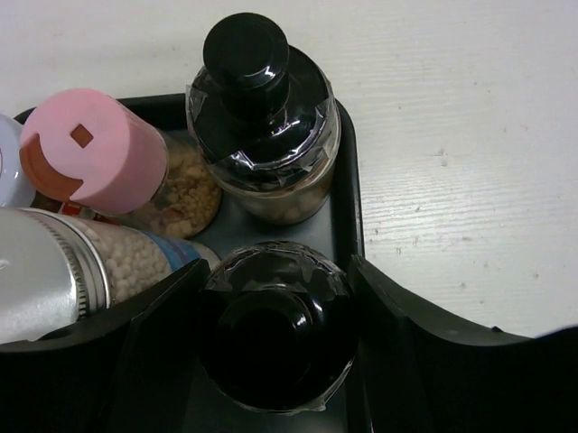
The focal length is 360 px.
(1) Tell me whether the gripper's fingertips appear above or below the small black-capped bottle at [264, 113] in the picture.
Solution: below
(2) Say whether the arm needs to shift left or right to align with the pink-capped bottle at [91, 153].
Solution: left
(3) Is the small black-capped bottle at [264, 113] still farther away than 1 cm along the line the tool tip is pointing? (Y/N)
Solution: Y
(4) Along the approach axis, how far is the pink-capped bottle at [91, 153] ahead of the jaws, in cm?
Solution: approximately 2.7 cm
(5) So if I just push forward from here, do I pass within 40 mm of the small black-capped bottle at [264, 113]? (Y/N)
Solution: N
